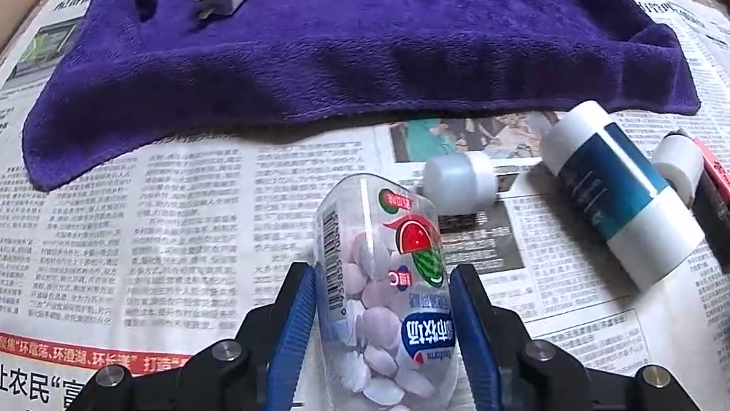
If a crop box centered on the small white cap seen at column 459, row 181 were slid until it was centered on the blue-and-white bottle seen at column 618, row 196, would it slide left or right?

right

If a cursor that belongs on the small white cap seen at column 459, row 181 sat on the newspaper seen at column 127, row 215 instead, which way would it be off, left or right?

left

